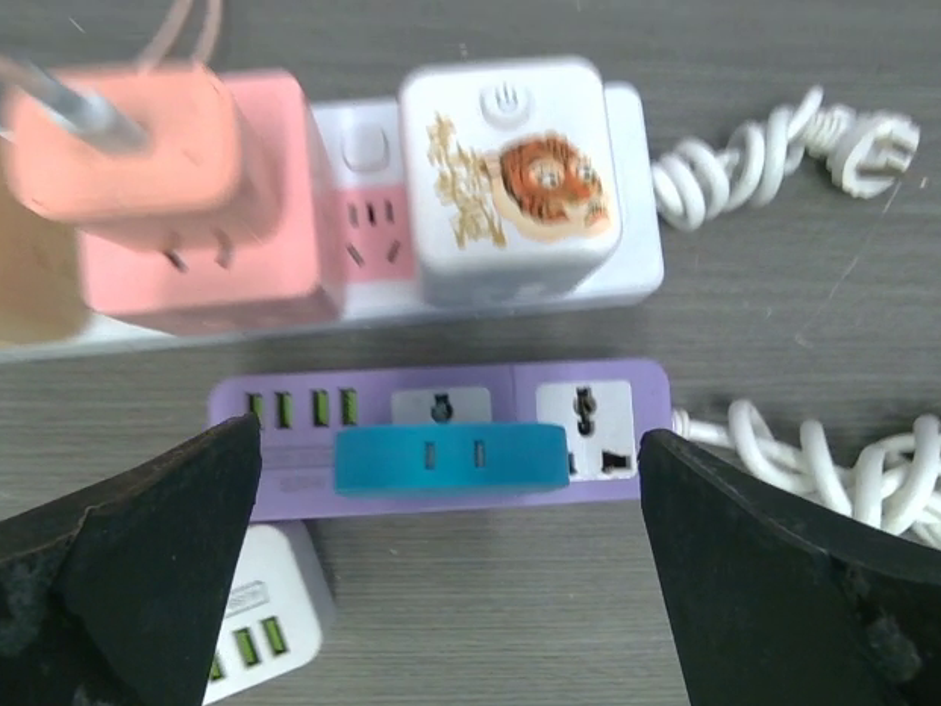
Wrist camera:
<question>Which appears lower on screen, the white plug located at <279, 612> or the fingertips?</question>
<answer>the white plug located at <279, 612></answer>
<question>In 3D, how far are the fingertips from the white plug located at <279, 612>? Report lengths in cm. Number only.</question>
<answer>10.7</answer>
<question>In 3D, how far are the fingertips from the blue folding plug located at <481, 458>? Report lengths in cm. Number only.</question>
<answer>2.1</answer>
